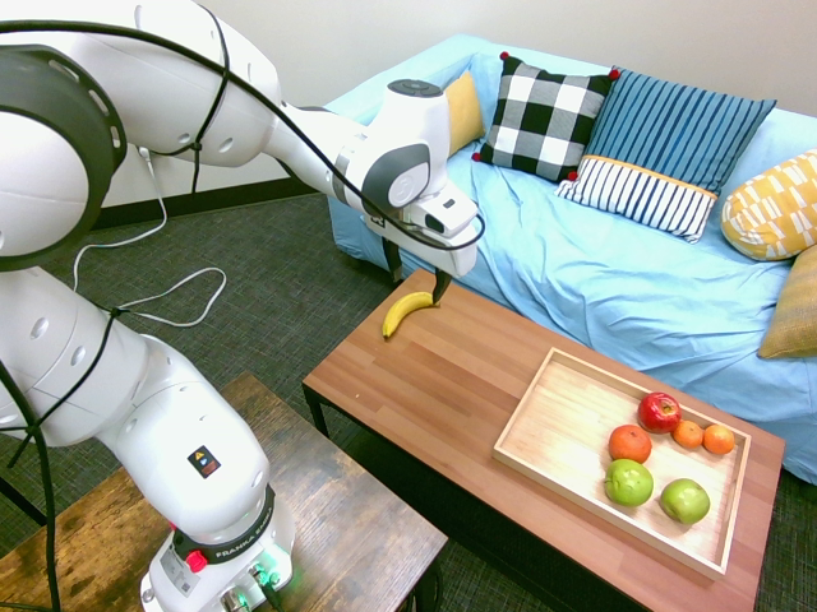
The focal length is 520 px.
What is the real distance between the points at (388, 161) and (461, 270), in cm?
22.2
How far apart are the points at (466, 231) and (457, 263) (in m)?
0.048
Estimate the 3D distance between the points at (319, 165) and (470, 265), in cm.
26.6
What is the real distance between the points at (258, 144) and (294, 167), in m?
0.242
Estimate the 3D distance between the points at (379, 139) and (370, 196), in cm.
7.1
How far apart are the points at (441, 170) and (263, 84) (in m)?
0.329
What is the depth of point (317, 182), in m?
0.643
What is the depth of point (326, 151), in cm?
62.3
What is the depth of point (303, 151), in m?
0.623
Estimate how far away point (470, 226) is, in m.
0.738
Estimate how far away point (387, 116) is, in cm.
61.8
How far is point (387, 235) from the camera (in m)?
0.826
